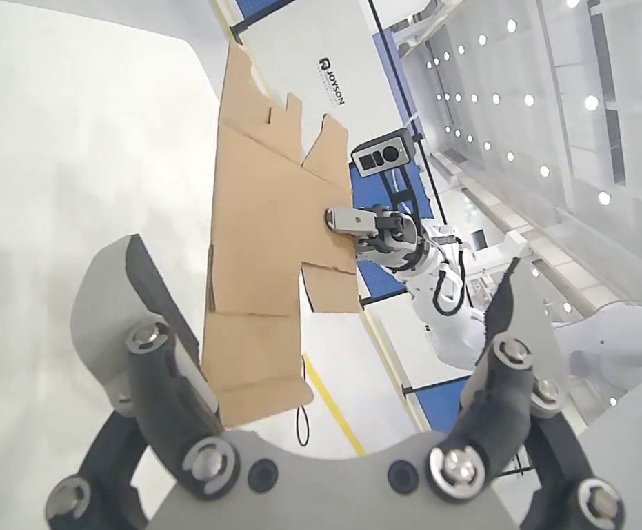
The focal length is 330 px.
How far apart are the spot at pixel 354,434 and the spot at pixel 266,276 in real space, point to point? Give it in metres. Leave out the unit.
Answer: 2.39
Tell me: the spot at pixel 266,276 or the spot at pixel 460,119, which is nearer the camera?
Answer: spot at pixel 266,276
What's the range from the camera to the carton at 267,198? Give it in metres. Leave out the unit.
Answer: 0.23
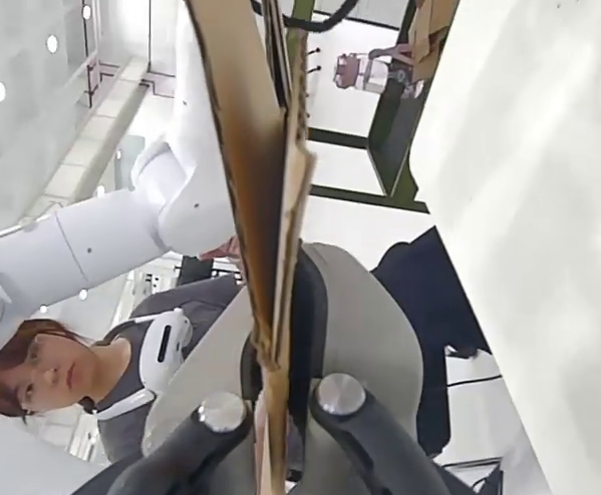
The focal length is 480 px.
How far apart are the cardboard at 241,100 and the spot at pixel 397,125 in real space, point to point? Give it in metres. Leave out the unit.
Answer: 1.12
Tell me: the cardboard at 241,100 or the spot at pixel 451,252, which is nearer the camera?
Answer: cardboard at 241,100
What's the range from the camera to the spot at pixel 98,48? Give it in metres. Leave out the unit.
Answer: 6.72
